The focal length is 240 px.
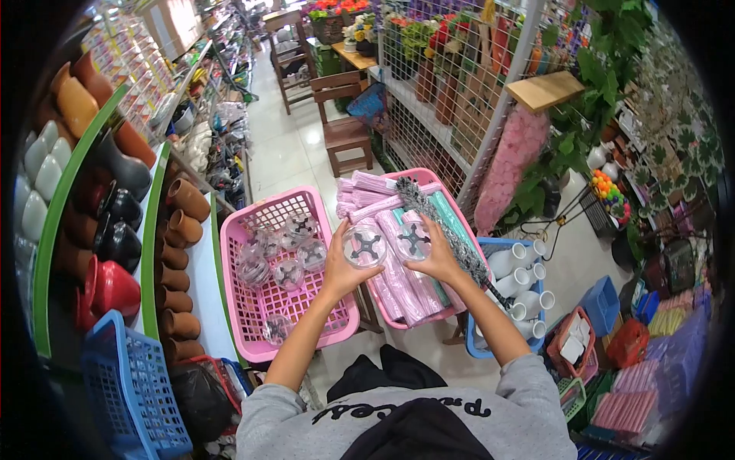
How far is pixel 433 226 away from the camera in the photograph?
464 millimetres

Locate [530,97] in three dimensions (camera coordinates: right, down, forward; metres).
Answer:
(0.343, -0.284, 0.365)

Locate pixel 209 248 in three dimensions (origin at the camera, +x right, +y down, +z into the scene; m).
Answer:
(-0.706, 0.090, 0.833)

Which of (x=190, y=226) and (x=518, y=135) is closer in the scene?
(x=518, y=135)

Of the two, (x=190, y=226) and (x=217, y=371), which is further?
(x=190, y=226)

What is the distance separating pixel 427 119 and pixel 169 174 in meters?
1.228

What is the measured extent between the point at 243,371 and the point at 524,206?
3.964 feet

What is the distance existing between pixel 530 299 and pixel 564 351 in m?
0.728

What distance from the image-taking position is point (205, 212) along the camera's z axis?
2.940ft

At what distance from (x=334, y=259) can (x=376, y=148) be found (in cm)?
150.1

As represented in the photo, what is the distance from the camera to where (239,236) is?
2.087 ft

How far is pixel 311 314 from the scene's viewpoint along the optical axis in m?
0.381

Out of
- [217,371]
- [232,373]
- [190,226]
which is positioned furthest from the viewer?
[190,226]

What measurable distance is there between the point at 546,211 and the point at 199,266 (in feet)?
7.233

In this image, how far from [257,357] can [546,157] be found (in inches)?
38.43

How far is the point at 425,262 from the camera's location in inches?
17.77

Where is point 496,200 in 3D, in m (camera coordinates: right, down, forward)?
(0.435, -0.095, 0.742)

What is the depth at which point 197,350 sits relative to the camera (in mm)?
617

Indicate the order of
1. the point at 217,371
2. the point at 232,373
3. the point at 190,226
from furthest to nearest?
the point at 190,226 → the point at 232,373 → the point at 217,371

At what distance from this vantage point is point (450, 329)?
1264 mm

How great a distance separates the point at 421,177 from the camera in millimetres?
755

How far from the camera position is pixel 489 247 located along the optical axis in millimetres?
840
